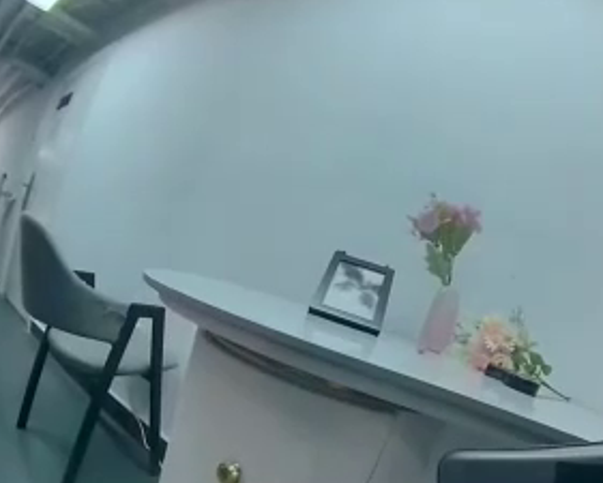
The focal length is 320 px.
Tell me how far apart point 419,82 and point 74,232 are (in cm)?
200.8

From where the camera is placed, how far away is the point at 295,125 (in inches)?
45.98

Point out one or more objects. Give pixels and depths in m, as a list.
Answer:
- drawer (271,419): 0.294 m

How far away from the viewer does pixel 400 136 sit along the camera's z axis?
0.97 metres

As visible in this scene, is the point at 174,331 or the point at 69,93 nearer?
the point at 174,331

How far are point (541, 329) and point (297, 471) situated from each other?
2.267 ft

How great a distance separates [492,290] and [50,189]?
293.4 cm

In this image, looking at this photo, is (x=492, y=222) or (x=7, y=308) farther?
(x=7, y=308)

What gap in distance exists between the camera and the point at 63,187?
6.897 feet

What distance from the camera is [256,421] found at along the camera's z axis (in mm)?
298

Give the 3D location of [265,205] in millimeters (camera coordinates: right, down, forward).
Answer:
(-122, -126, 1125)

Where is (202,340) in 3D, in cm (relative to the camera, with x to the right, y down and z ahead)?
(-12.2, 11.9, 37.5)

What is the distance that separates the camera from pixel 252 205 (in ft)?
3.78

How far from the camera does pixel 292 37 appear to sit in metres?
1.32

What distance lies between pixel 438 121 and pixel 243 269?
756 mm

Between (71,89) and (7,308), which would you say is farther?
(71,89)

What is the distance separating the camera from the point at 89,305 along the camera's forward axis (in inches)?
28.84

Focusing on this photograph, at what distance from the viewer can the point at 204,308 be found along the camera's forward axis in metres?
0.26
